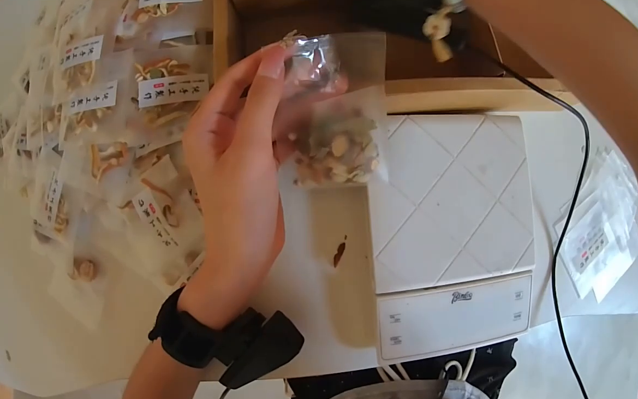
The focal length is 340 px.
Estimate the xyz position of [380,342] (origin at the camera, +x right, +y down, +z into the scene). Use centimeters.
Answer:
(4.3, 10.3, 22.3)

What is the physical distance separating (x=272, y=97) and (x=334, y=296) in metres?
0.154

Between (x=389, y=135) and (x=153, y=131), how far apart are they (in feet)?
0.535

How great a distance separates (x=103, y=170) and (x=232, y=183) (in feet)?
0.441

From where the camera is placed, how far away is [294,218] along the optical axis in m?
0.251

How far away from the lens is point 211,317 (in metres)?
0.174

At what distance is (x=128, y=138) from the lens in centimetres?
20.6

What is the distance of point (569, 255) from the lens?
24.2 centimetres

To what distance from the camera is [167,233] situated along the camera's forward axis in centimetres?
22.3

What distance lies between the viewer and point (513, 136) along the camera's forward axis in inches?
8.75

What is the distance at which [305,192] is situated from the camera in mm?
251

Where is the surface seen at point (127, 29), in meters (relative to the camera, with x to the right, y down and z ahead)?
(-0.146, -0.127, 0.198)

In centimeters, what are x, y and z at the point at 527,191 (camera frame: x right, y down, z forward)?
(15.7, -0.7, 21.9)

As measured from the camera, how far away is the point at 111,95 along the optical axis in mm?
197

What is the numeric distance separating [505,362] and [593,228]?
0.269 metres

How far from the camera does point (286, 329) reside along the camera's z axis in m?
0.213
